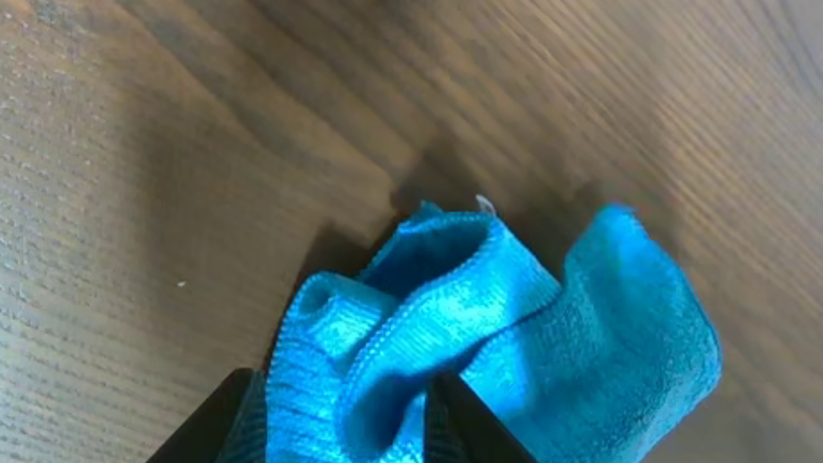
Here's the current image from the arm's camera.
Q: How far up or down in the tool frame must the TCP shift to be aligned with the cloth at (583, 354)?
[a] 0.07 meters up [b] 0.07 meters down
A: b
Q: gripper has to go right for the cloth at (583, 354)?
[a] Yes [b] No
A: a
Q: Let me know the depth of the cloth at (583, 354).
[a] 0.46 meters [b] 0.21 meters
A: b
